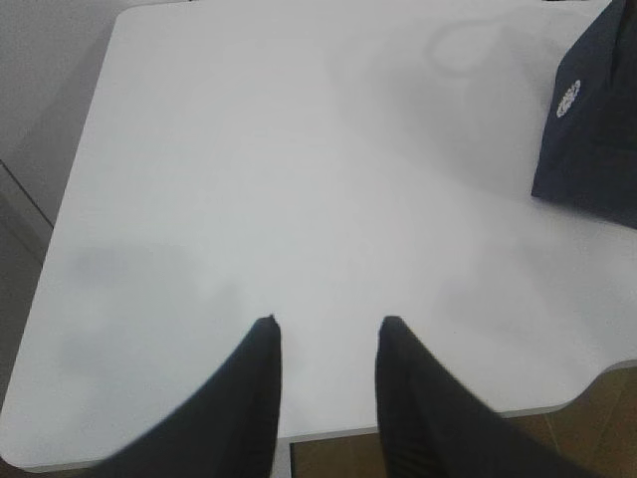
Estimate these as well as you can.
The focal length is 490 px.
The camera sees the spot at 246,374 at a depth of 9 cm.
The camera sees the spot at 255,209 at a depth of 43 cm.
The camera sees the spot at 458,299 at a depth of 37 cm.
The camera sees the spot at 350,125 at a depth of 50 cm.
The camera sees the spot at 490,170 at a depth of 46 cm.
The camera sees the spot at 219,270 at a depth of 39 cm.
